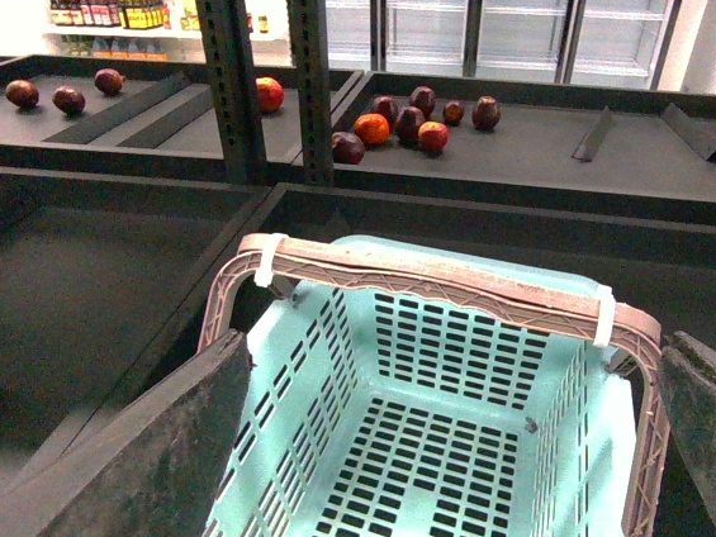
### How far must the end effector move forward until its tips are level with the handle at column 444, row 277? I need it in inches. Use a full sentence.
Along the gripper's pointing direction, the handle at column 444, row 277 lies ahead of the fingertips by 7 inches.

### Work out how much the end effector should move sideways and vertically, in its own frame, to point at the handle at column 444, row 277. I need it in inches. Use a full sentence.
To line the gripper up with the handle at column 444, row 277 in its own frame, it should move 1 inch to the right and 4 inches down.

